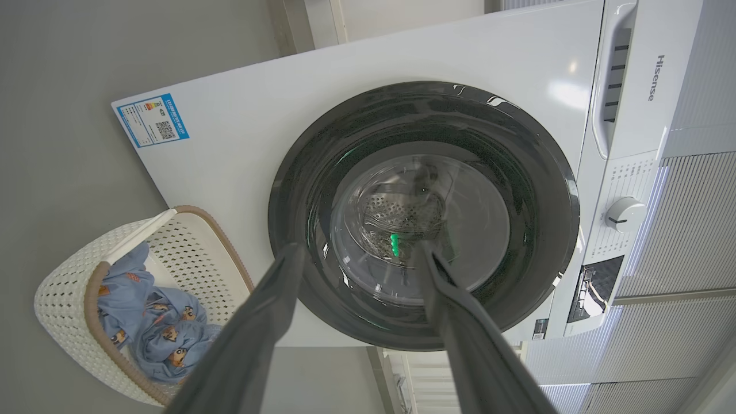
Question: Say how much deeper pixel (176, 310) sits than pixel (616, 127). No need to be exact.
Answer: 11cm

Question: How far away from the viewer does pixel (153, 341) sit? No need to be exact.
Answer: 38cm

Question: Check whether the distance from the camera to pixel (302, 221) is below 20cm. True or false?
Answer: false

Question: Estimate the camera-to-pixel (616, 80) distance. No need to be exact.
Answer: 32cm

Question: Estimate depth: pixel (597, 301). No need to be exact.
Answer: 48cm

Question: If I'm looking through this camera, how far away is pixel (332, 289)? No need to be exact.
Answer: 48cm

